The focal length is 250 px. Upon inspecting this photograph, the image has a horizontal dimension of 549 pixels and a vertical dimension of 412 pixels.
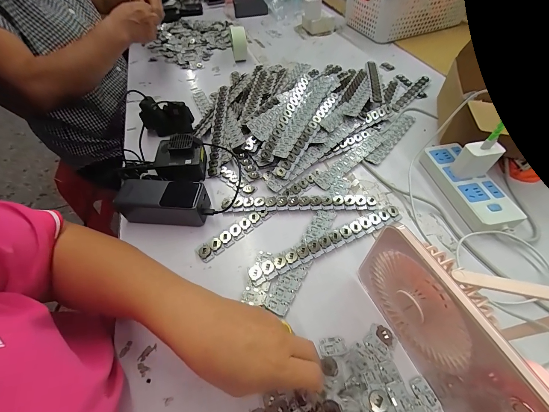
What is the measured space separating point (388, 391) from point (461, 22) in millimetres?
1070

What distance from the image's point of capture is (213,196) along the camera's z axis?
0.435m

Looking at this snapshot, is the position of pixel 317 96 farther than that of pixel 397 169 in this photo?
Yes

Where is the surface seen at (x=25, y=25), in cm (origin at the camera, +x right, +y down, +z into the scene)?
(-54.4, -39.4, 54.5)

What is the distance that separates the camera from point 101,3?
72.6 cm

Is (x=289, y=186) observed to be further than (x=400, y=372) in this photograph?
Yes

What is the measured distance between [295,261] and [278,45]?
2.540 feet

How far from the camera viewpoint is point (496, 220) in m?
0.355

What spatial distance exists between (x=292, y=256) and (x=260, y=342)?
149mm

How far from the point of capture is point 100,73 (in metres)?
0.519

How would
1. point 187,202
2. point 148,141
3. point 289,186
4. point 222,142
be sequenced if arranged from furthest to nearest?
point 148,141, point 222,142, point 289,186, point 187,202

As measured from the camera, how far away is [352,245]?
0.363m

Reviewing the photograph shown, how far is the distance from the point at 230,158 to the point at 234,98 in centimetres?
18.8

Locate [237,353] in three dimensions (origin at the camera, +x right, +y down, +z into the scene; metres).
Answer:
(-0.030, 0.120, 0.202)

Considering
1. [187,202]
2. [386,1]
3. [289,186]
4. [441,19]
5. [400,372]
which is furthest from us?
[441,19]

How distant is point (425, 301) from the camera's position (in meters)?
0.248

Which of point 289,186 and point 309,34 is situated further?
point 309,34

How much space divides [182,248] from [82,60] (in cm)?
47.4

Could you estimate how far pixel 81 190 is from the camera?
85.9 centimetres

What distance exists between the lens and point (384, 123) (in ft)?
1.713

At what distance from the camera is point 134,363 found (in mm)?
287

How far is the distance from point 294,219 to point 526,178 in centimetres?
40.5

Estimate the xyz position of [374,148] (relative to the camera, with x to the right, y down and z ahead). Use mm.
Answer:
(191, -111, 476)
